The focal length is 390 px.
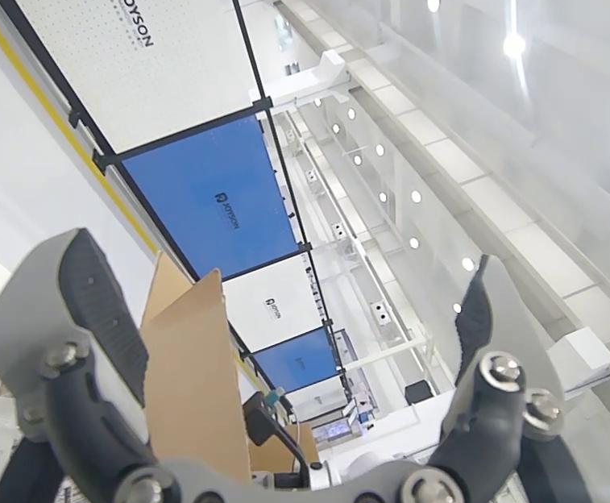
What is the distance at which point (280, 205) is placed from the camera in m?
3.108

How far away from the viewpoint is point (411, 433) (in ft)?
24.368

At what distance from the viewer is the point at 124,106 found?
222.8cm

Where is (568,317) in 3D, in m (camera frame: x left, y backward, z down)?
(-5.201, -7.688, 1.301)

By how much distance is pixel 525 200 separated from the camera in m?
8.603

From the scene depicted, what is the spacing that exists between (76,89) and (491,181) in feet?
29.630

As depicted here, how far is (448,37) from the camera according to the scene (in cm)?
915.5

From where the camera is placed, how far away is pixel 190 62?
7.053 ft

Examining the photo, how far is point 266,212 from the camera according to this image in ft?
10.225

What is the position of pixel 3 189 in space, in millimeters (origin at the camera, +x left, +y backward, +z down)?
(1192, -1430, -247)

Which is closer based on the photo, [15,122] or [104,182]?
[15,122]

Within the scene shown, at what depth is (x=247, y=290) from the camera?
148.14 inches

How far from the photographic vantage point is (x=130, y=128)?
2.329 metres

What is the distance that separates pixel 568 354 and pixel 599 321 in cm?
90.0

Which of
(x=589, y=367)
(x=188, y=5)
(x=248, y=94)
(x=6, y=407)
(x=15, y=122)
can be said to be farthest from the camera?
(x=589, y=367)

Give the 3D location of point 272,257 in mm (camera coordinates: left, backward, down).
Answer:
(289, -3533, 52)

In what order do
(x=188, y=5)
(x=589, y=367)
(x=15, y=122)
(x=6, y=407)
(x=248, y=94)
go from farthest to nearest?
(x=589, y=367) > (x=248, y=94) > (x=188, y=5) > (x=15, y=122) > (x=6, y=407)

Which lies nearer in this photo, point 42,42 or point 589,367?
point 42,42

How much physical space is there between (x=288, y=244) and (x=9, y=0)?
97.64 inches

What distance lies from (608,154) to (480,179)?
2534 mm

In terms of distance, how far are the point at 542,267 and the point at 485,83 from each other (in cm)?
437.1

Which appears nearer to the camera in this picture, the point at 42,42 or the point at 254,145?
the point at 42,42

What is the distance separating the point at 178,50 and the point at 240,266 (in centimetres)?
190.5
